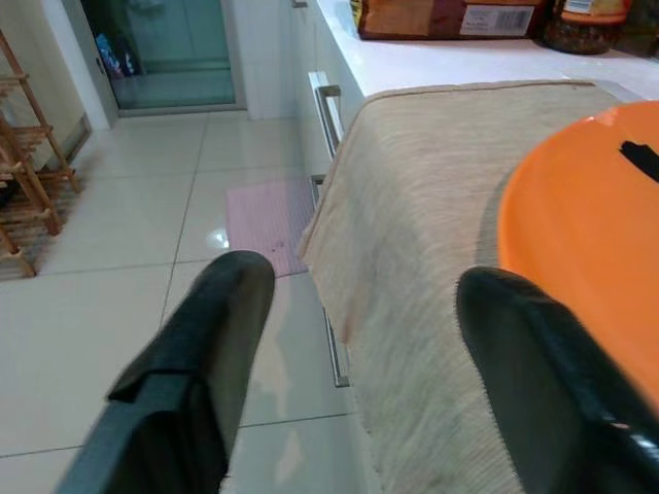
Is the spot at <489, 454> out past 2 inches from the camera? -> Yes
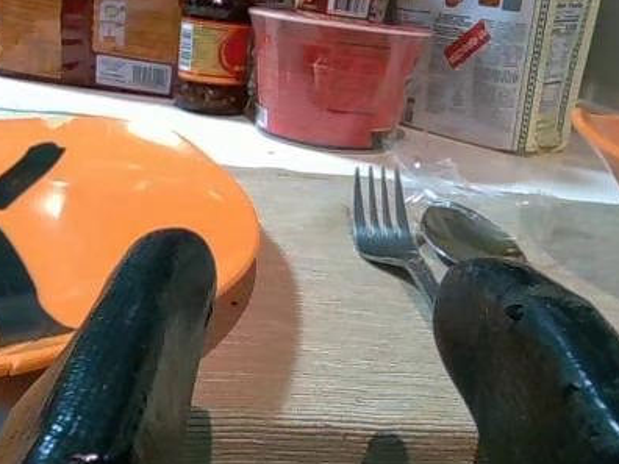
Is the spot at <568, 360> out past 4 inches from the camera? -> No
